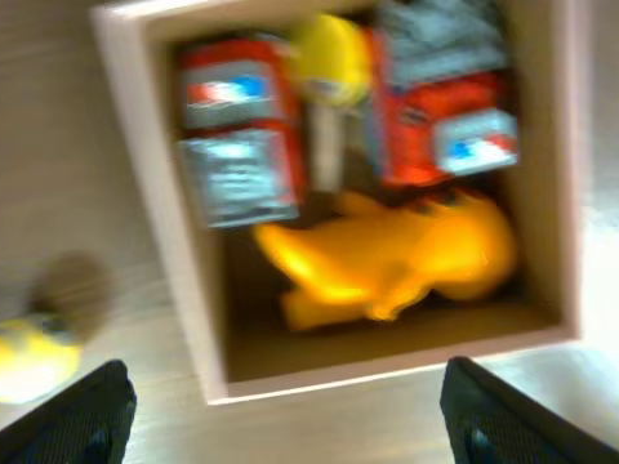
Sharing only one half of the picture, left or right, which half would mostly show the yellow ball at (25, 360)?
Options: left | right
left
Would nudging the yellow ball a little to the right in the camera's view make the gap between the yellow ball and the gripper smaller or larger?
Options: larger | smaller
smaller
